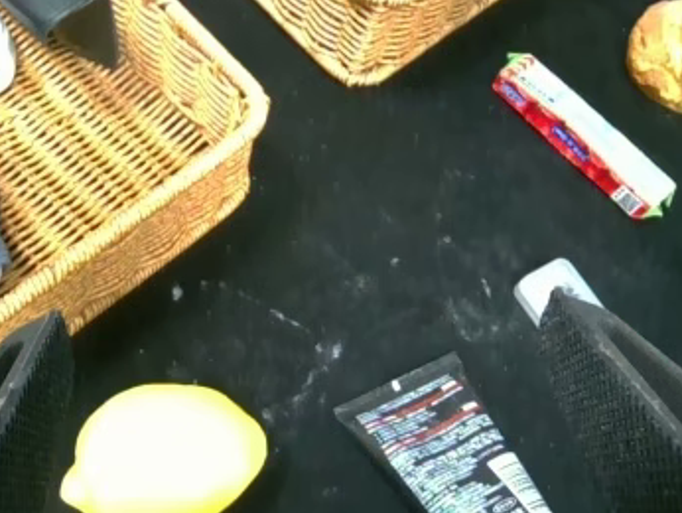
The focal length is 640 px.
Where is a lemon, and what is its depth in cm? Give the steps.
Pixel: (172, 444)
Endpoints: (97, 410), (222, 510)
Size in the image = sqrt((222 - 97)**2 + (510 - 410)**2) = 160 px
Actual size ~ 6.7 cm
Depth = focal length * actual size / size in the image = 640 * 6.7 / 160 = 26.8 cm
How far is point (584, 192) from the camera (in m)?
0.402
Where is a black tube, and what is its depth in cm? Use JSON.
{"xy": [416, 419], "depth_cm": 32.1}
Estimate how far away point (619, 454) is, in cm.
9.9
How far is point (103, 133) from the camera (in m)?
0.364
